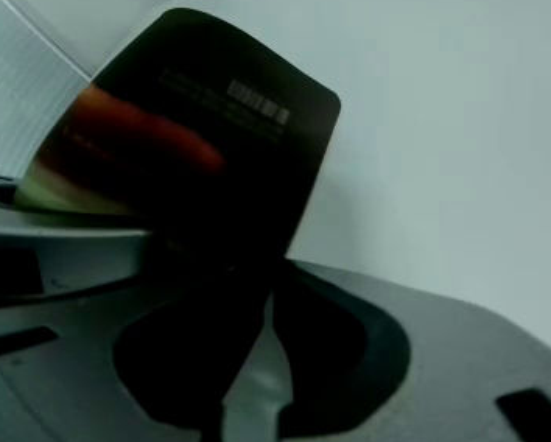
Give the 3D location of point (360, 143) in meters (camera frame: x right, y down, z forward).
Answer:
(0.050, -0.042, 0.126)

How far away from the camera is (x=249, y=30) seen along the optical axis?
7.94 inches

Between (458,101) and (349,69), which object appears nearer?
(458,101)

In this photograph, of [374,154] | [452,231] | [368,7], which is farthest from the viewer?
[368,7]

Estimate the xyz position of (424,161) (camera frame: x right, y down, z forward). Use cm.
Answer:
(7.9, -2.7, 11.0)

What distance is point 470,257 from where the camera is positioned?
0.094 m

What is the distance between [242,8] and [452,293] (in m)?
0.364

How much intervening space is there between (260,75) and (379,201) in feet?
0.317

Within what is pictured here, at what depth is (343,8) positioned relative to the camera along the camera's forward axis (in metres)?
0.156

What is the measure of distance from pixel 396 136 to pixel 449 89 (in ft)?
0.160

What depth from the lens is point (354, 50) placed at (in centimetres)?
14.2

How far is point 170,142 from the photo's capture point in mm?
111

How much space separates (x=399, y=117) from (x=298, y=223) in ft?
0.283

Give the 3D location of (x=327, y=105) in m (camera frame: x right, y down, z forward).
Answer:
(0.034, -0.071, 0.132)

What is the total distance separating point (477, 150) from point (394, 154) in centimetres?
4.6

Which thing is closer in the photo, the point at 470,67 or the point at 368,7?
the point at 470,67

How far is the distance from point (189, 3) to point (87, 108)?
1.485 feet

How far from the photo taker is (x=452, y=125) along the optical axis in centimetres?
10.6

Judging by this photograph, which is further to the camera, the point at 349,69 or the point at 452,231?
the point at 349,69

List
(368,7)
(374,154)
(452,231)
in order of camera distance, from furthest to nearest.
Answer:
(368,7), (374,154), (452,231)

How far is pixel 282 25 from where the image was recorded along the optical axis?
18.1 centimetres

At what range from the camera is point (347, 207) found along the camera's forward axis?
12.3cm

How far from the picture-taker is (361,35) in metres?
0.142
